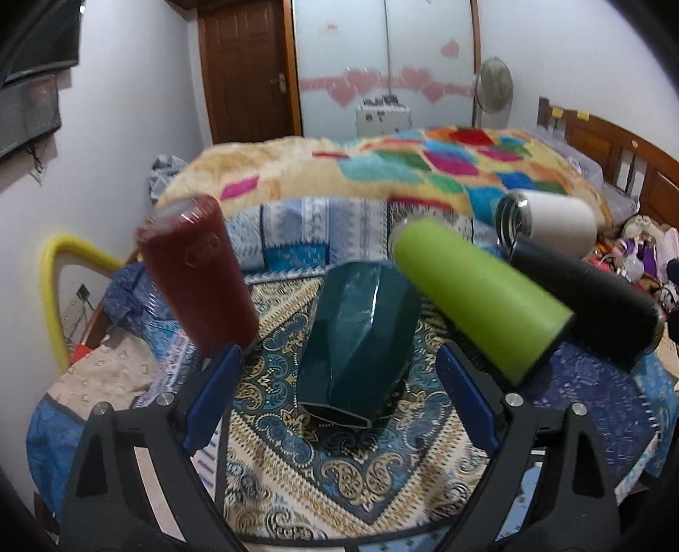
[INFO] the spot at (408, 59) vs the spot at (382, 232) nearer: spot at (382, 232)
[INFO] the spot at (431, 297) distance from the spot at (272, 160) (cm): 61.5
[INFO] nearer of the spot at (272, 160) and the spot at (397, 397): spot at (397, 397)
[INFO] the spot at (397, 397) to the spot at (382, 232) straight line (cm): 34.2
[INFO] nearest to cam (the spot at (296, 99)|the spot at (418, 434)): spot at (418, 434)
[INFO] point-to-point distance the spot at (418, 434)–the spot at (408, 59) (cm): 222.2
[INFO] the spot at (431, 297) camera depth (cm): 20.4
